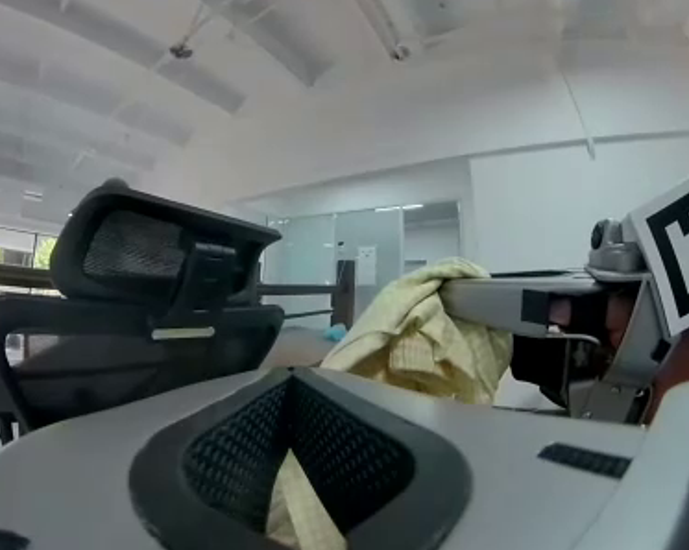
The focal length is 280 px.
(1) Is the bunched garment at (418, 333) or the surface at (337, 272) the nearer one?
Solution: the bunched garment at (418, 333)
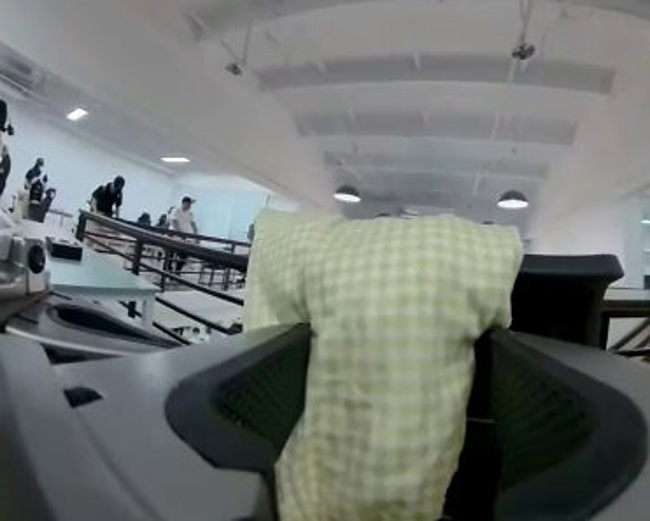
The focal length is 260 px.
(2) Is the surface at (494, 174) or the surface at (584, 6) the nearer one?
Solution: the surface at (584, 6)
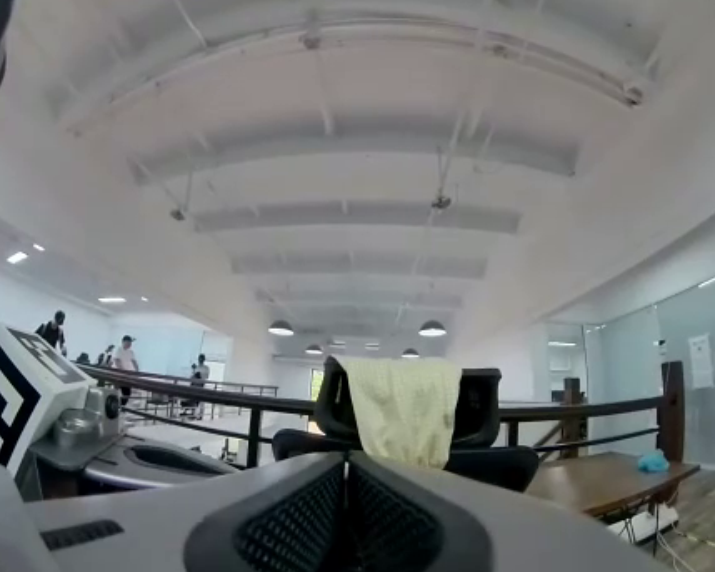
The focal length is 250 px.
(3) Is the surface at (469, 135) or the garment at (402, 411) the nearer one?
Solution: the garment at (402, 411)
